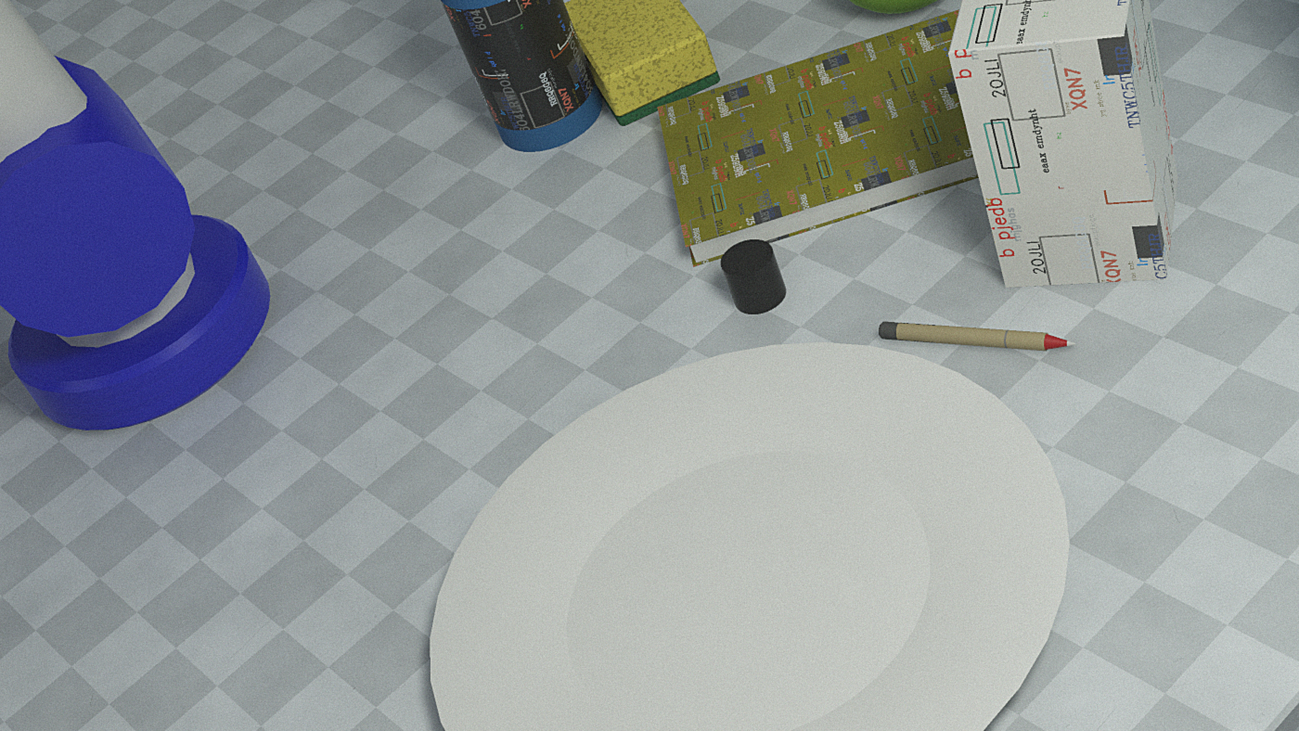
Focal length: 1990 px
nearer of the sponge located at (642, 53) and the pen located at (971, 336): the pen
distance from the cylinder located at (753, 276) to the spot at pixel (621, 716): 0.231 m
the box located at (1068, 137) camera range: 0.811 m
the sponge located at (642, 53) ↔ the spot at pixel (824, 470) distance: 0.314 m
depth at the cylinder located at (753, 276): 0.902 m
depth reading for the spot at pixel (993, 207): 0.847 m
the spot at pixel (1050, 35) observed depth: 0.783 m
farther item, the spot at pixel (948, 682) vs the spot at pixel (1122, 212): the spot at pixel (1122, 212)
